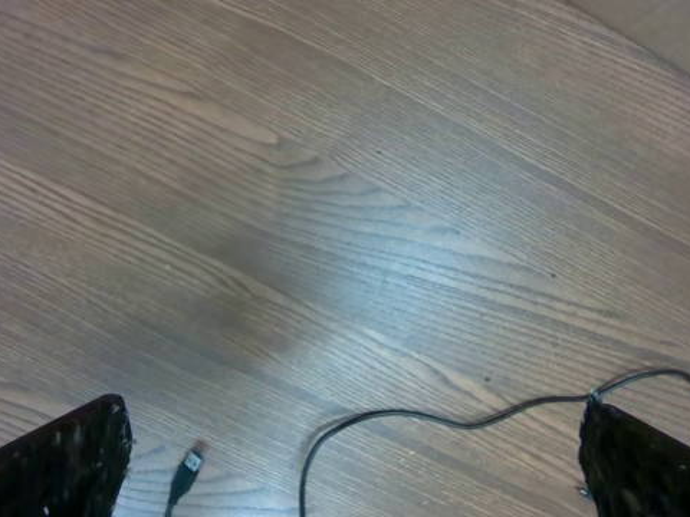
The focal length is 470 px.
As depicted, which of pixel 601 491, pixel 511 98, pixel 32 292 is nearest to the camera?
pixel 601 491

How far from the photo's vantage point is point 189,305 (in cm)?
40.7

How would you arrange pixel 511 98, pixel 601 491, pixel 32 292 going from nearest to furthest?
pixel 601 491 < pixel 32 292 < pixel 511 98

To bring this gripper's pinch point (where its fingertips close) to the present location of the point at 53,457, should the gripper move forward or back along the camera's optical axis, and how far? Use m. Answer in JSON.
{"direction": "back", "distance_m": 0.021}

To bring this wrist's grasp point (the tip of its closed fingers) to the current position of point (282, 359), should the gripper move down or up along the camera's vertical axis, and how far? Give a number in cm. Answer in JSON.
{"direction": "down", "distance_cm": 5.5}

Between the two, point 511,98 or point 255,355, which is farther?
point 511,98

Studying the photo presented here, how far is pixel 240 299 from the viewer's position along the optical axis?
41.1cm

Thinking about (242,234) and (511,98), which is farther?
(511,98)

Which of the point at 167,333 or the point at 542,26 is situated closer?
the point at 167,333

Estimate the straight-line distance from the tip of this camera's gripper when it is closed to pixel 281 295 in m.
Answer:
0.325

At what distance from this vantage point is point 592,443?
90mm

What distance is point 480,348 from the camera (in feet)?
1.421

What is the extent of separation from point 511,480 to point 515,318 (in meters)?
0.154

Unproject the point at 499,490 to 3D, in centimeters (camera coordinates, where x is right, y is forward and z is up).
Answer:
(14.6, 43.2, -21.9)

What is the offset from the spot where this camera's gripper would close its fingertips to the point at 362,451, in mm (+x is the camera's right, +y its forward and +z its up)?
(14, 325, -140)

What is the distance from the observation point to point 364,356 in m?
0.421

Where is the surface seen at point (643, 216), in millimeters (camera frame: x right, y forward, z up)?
(299, 454, 42)

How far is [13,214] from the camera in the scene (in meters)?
0.394

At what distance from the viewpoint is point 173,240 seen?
407 millimetres

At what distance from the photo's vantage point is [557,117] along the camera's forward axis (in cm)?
44.7

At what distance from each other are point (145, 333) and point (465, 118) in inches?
13.61

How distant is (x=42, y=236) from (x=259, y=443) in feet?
0.830

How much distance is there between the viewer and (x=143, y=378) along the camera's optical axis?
1.318 feet

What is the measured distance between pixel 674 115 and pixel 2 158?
0.627 m

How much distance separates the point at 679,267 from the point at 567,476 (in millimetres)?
237

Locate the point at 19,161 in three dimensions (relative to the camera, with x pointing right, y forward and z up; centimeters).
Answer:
(-27.0, 39.5, 8.1)

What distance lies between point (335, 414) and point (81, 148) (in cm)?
31.6
